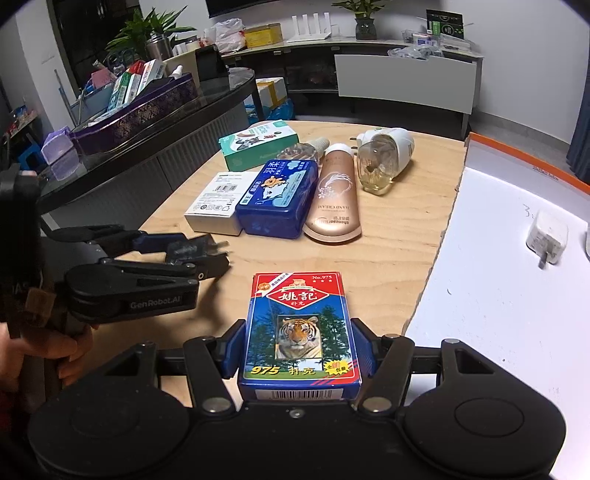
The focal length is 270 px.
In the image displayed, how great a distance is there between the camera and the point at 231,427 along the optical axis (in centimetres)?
4.9

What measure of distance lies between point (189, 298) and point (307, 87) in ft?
4.533

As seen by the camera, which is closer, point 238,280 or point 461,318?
point 461,318

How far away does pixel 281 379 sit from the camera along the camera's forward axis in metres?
0.107

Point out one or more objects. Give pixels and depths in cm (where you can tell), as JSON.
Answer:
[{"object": "white tray", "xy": [490, 295], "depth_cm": 17.3}, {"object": "tan tube", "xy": [333, 196], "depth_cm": 24.6}, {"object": "white plug adapter", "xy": [547, 238]}, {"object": "card deck box", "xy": [297, 332], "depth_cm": 12.7}]

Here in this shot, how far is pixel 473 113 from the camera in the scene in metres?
1.183

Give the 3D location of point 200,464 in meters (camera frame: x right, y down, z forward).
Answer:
(-0.018, 0.037, 0.038)

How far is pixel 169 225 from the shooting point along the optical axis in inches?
11.42

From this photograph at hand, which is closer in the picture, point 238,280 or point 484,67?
point 238,280

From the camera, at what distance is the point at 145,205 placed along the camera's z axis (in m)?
0.488

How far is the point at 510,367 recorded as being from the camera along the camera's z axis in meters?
0.135

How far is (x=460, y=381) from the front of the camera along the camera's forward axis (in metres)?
0.059

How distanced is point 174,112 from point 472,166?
49.6cm

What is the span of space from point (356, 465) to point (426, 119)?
1.545 m

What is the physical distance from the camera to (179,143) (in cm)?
46.4

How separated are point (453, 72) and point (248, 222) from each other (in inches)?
42.59

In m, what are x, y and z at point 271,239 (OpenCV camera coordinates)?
(-0.024, -0.019, 0.250)

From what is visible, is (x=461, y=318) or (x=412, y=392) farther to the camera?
(x=461, y=318)
